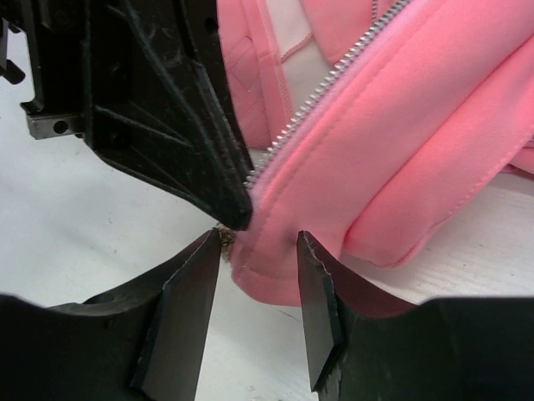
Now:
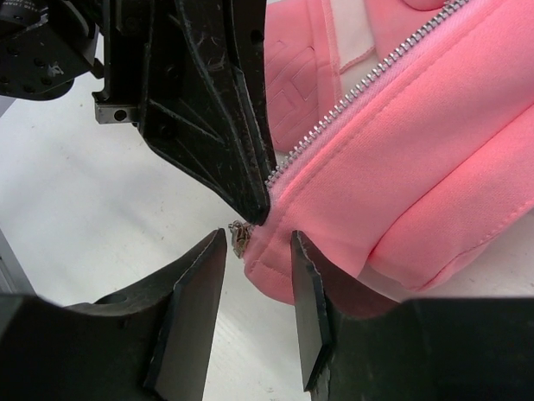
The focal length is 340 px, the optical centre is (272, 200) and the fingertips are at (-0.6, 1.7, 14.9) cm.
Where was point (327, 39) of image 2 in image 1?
[264, 28]
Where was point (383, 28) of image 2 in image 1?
[318, 14]
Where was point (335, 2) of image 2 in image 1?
out of view
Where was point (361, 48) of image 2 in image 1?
[299, 35]
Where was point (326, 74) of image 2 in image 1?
[267, 64]
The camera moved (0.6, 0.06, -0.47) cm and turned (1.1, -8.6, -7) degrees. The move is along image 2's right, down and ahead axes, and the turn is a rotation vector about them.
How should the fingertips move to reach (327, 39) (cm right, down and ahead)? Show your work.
In image 1: (264, 28)
Lens distortion: small
Without the rotation = (264, 28) rotated by (-1.1, 8.6, 7) degrees = (336, 37)
Parallax in x = 336 - 327 = 9 px, too small to triangulate
Estimated depth ≈ 29.3 cm
Right of the camera = (x - centre x) · depth / focal length = (327 - 272) · 29.3 / 340 = 4.7 cm
Down from the camera = (y - centre y) · depth / focal length = (39 - 200) · 29.3 / 340 = -13.9 cm
Offset = (right, down, depth) - fingertips = (4.7, -13.9, 29.3) - (-0.6, 1.7, 14.9) = (5.3, -15.6, 14.4) cm
If I closed now, would that point be between the fingertips? no
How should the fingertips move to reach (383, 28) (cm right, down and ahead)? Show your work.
In image 1: (318, 14)
Lens distortion: small, but there's too little parallax to triangulate reliably
Estimated depth ≈ 26.2 cm
Right of the camera ≈ 8.6 cm
Down from the camera ≈ -13.5 cm
Offset = (right, down, depth) - fingertips = (8.6, -13.5, 26.2) - (-0.6, 1.7, 14.9) = (9.2, -15.2, 11.3) cm
If I closed now, would that point be between the fingertips? no
